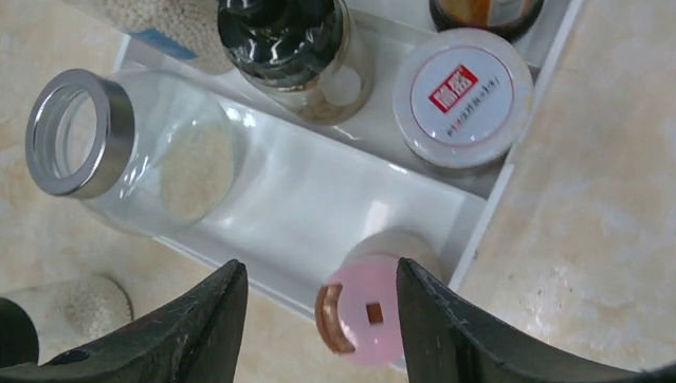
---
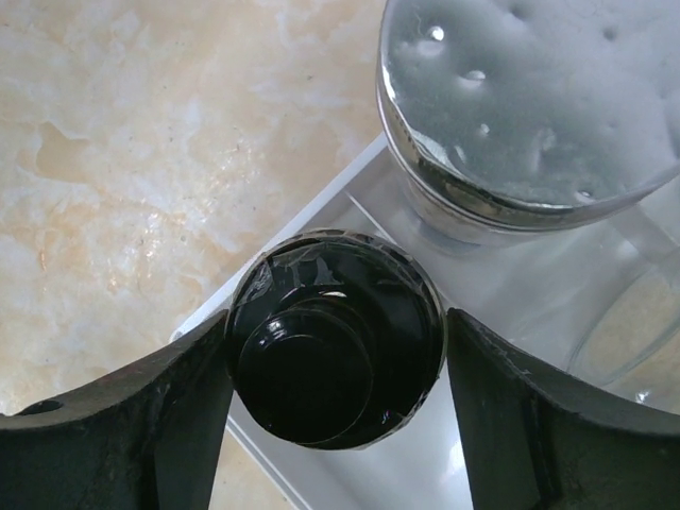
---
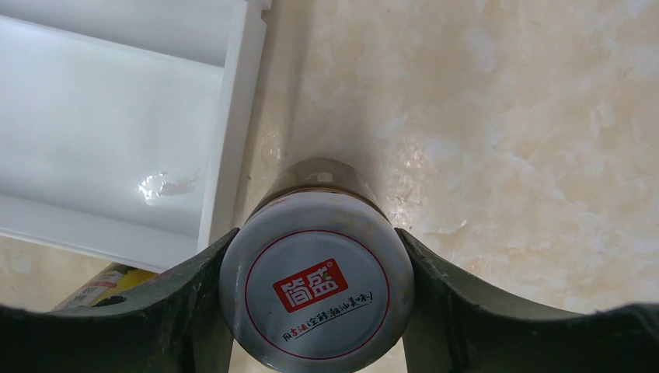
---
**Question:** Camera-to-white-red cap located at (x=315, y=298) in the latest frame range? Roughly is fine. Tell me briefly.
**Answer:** About 99 millimeters.

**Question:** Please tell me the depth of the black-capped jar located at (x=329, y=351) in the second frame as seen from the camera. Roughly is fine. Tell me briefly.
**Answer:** Around 92 millimeters.

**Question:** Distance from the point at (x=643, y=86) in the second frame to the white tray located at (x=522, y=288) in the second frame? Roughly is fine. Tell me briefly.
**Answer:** Somewhere around 158 millimeters.

